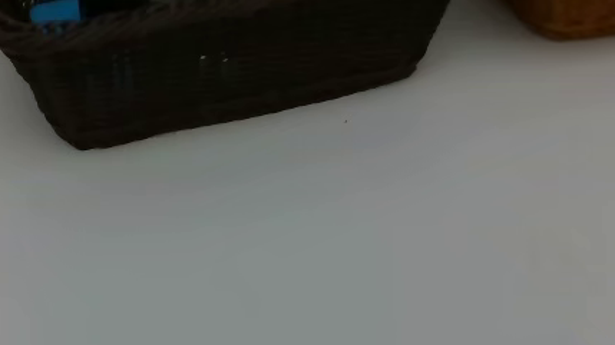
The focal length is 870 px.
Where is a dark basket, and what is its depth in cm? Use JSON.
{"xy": [264, 47], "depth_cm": 47.9}
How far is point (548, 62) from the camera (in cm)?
56.9
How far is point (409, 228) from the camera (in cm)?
47.4
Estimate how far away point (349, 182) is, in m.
0.499
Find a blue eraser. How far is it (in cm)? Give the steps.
Location: (63, 9)
Edges: (30, 13), (80, 8)
Apparent size = √((80 - 30)² + (13 - 8)²) = 50 px
True size ≈ 3.1 cm
Distance = focal length · true size / apparent size = 870 · 3.1 / 50 = 53.9 cm
